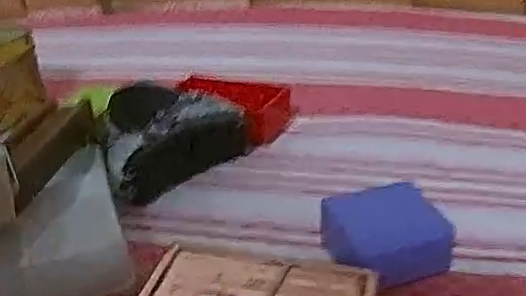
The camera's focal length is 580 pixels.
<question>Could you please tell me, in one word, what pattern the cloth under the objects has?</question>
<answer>Striped</answer>
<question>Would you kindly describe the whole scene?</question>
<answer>Several objects rest on a cloth with red, pink and white stripes. A purple-blue block sits on the right, and a black and grey object lies in front of an open red container nearer the left. Brown and yellowish items and a pale grey panel are at the left edge, with a pinkish-brown boxy object at the bottom.</answer>
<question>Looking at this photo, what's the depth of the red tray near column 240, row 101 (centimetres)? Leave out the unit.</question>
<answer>29.9</answer>
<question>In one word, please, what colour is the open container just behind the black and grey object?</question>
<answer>Red</answer>
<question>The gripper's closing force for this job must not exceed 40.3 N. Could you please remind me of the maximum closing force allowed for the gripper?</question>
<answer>40.3 N</answer>
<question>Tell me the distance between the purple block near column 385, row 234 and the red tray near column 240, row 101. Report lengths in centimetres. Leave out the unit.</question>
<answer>13.2</answer>
